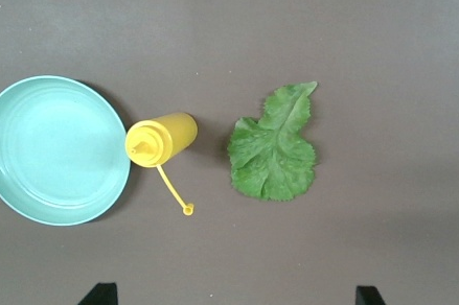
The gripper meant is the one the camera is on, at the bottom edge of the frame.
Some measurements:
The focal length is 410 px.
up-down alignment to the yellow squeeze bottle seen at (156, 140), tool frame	up by 0.041 m
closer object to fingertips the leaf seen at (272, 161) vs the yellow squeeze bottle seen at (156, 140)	the yellow squeeze bottle
